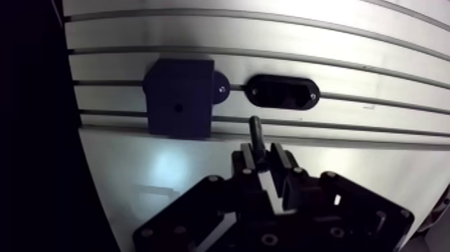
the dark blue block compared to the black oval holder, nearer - the dark blue block
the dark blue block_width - 3 inches
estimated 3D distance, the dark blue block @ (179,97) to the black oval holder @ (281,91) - 5 inches
